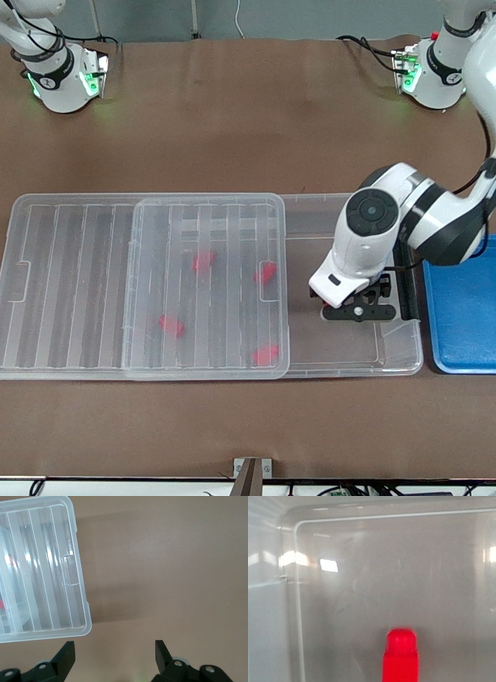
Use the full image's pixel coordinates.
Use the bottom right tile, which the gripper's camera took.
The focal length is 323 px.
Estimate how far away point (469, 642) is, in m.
0.301
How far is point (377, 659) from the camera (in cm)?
30.9
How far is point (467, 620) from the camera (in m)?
0.301
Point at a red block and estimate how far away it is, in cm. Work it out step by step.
Location: (400, 666)
Edge pixels: (382, 663), (419, 663)
Size in the image = 419 − 382 = 37 px
Physical size ≈ 3.1 cm
Depth = focal length × physical size ÷ size in the image = 323 × 3.1 ÷ 37 = 27.1 cm
